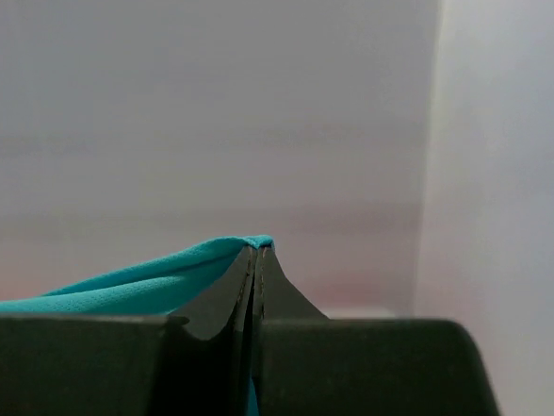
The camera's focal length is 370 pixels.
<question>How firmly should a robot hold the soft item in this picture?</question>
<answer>Gently but securely, so it doesn't slip.</answer>
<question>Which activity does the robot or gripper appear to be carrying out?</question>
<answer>Lifting or moving a piece of fabric.</answer>
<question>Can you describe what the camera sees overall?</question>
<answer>A dark two-fingered gripper at the bottom of the view is pinching a piece of teal fabric, which stretches off to the left. Behind it is a plain, pale, blurry background with faint pinkish tints.</answer>
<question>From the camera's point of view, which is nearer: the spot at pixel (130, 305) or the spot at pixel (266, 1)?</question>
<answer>the spot at pixel (130, 305)</answer>
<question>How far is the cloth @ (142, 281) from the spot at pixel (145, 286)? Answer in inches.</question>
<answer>0.1 inches</answer>
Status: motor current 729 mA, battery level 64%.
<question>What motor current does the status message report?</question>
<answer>The reported motor current is 729 mA.</answer>
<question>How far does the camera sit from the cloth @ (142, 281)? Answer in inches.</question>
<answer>5.7 inches</answer>
